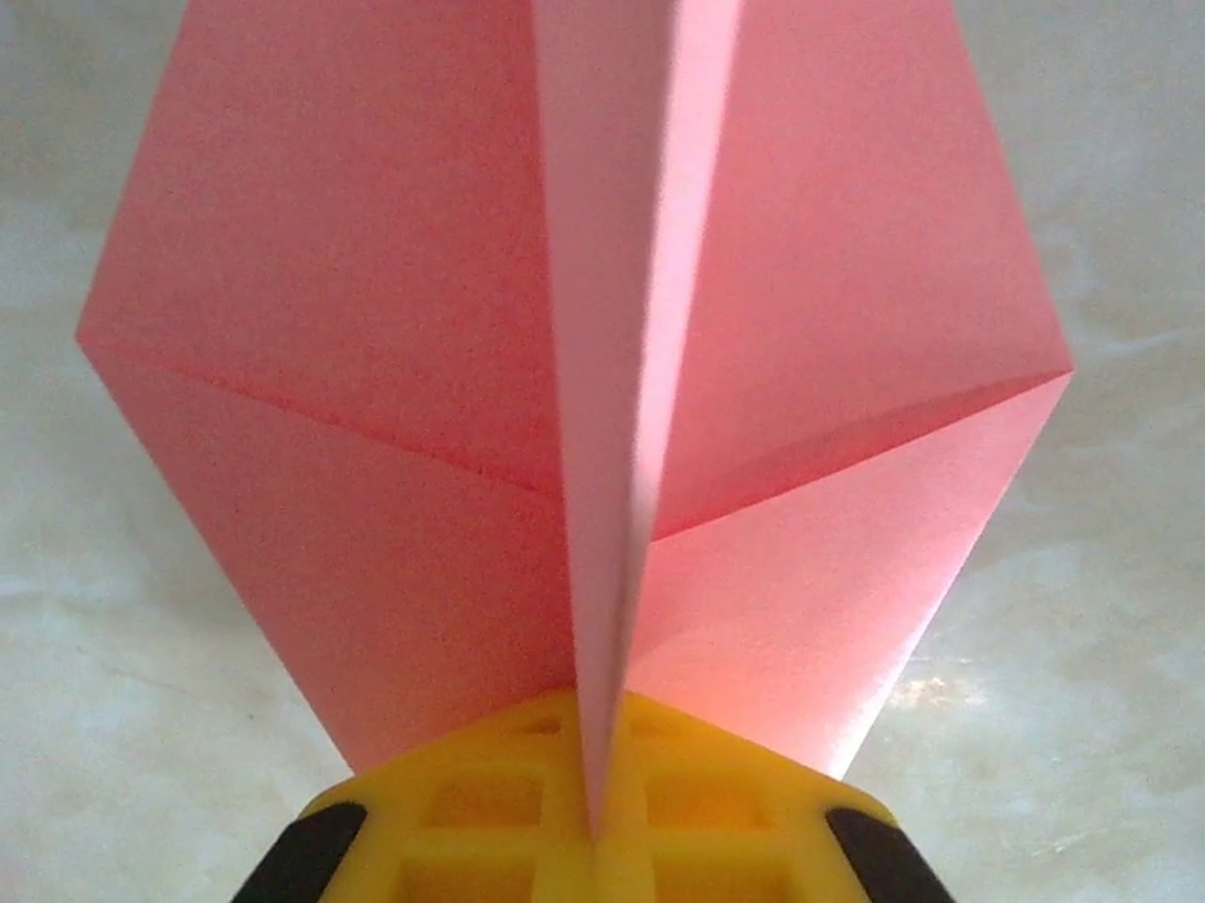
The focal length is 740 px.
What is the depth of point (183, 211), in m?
0.082
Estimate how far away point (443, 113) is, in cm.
7.9
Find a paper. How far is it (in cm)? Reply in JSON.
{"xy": [520, 352], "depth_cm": 7.9}
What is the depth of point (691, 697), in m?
0.094
